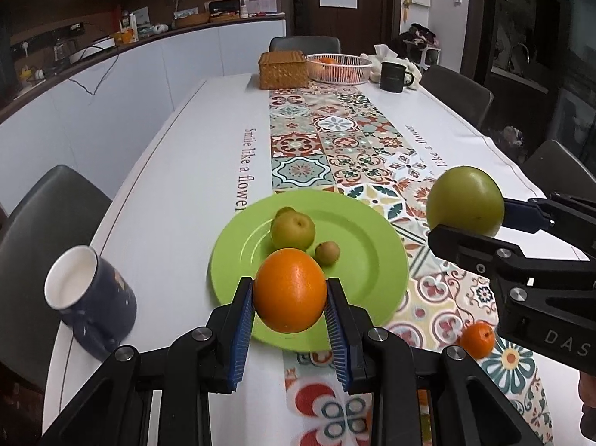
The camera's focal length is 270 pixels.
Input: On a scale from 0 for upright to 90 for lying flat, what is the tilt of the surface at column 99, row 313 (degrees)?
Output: 2°
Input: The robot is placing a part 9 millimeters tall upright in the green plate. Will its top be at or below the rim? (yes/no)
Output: yes
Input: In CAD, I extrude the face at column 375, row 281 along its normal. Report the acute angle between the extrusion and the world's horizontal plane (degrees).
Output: 66°
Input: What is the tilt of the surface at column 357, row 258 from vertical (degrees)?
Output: 88°
